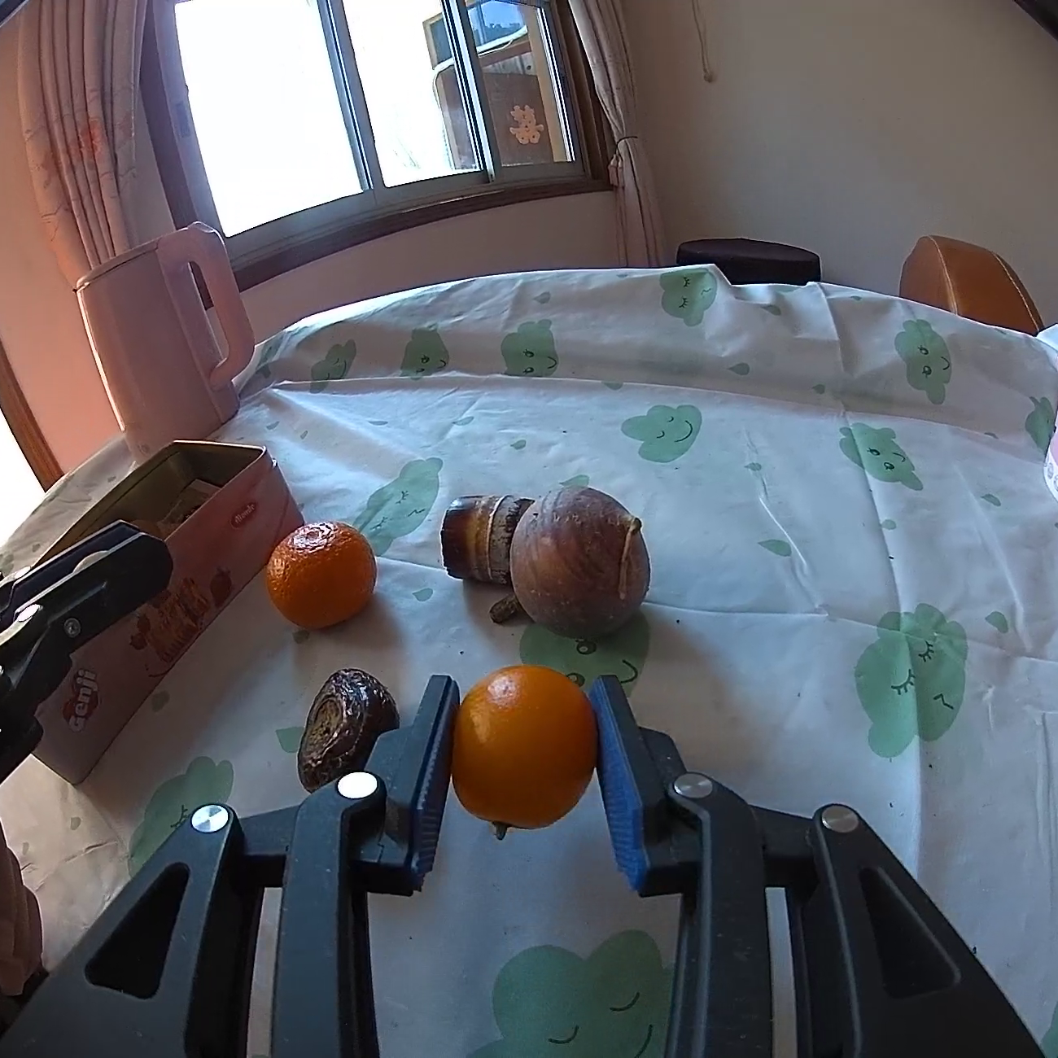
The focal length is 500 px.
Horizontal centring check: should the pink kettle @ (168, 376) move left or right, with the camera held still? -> right
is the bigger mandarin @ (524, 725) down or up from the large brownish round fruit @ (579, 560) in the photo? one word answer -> down
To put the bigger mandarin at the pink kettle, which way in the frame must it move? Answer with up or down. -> up
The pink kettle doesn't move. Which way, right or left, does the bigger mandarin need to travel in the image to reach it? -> left
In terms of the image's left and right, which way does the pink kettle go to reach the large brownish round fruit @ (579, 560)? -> right
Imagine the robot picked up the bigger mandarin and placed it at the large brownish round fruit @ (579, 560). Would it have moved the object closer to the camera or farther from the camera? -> farther
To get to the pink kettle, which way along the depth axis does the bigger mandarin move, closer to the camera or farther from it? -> farther
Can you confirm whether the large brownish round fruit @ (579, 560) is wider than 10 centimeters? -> no
